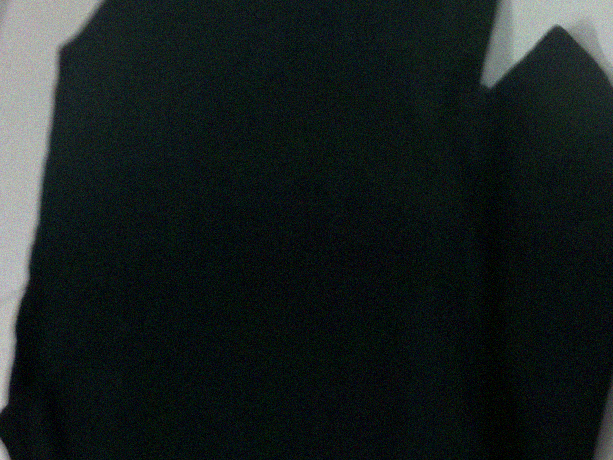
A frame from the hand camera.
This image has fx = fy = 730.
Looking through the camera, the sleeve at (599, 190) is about 27.4 centimetres away.
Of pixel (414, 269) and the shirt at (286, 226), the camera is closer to pixel (414, 269).
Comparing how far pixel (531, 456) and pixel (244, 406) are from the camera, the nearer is pixel (531, 456).
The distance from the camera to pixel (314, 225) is 38.0 centimetres.
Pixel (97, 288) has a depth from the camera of 55.2 centimetres.
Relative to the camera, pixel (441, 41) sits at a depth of 35.1 centimetres.
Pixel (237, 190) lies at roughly 44.7 centimetres from the camera.
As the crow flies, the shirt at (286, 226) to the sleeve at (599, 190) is 17.3 centimetres.
